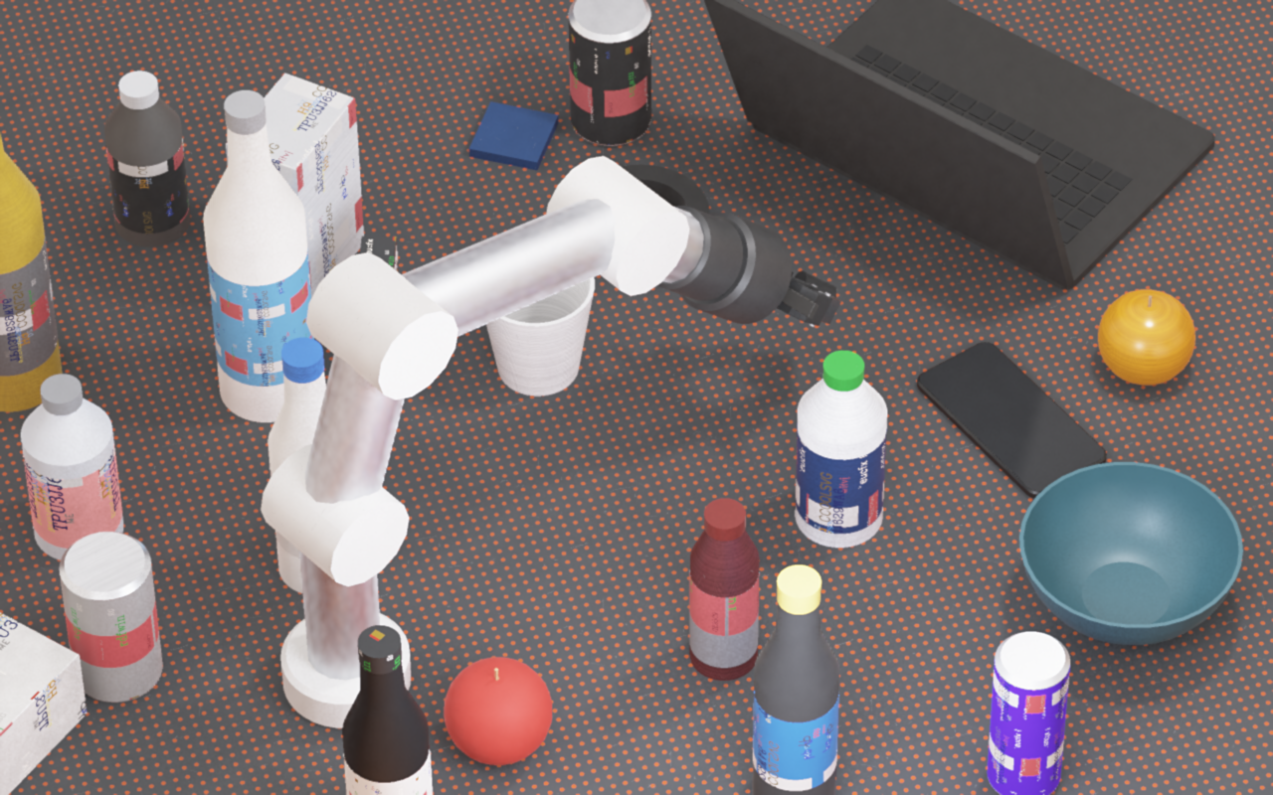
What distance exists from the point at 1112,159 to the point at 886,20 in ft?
0.798

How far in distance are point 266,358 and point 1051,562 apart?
0.617 metres

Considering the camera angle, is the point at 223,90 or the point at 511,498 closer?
the point at 511,498

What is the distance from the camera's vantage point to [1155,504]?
383.8 cm

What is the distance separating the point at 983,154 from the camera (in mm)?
3912

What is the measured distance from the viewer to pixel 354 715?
11.593 feet

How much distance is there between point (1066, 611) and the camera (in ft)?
12.244

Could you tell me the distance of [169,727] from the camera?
12.262 ft

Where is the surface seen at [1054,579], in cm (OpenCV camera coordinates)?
(31.2, 13.6, 381.3)

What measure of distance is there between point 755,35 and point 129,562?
0.686 m

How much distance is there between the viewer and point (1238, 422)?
12.928ft

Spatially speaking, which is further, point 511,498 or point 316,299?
point 511,498

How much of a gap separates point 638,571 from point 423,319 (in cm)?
41.0

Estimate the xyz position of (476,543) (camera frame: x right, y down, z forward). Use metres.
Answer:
(-0.120, 0.110, 3.860)

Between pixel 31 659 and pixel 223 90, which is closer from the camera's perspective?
pixel 31 659

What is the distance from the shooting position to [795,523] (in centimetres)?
387.2

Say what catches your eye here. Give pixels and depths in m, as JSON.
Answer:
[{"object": "tile", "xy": [513, 135], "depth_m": 4.153}]

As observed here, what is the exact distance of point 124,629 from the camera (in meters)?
3.694
